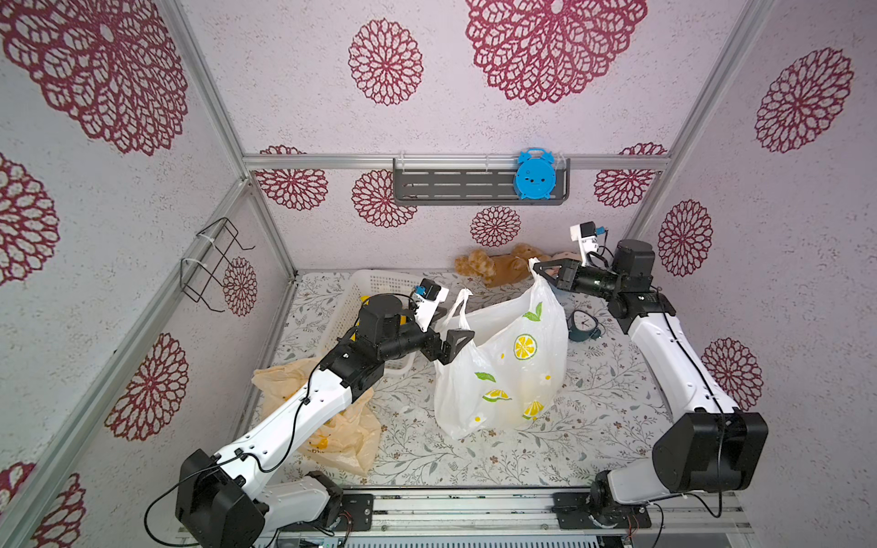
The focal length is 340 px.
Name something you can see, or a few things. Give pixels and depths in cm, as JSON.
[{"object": "dark green alarm clock", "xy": [586, 326], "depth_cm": 103.8}]
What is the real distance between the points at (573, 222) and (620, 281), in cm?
57.5
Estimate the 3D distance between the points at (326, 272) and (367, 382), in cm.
79.8
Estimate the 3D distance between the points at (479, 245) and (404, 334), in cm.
68.8
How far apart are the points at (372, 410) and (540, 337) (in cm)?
47.6
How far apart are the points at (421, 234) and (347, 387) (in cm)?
75.6
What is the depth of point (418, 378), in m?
0.97
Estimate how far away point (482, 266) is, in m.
1.07
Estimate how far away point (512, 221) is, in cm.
113.6
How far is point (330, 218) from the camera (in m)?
1.11
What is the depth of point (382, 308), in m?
0.55
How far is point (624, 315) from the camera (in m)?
0.59
